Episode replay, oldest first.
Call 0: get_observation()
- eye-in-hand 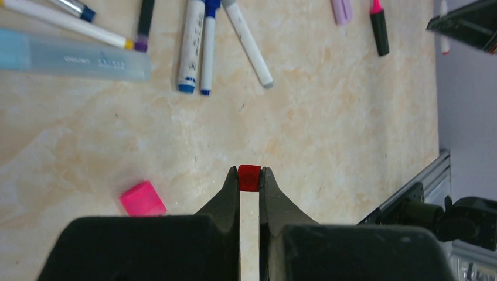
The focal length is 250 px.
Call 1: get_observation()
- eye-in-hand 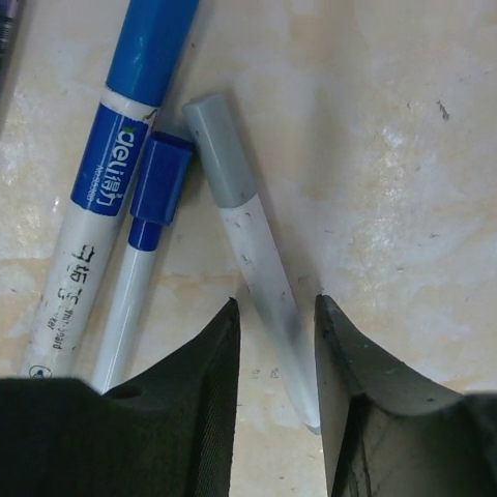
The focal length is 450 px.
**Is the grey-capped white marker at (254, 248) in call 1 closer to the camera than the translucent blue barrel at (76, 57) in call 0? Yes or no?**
Yes

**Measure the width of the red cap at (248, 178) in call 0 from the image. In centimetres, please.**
1.0 cm

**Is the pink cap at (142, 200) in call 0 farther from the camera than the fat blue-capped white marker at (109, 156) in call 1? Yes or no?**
Yes

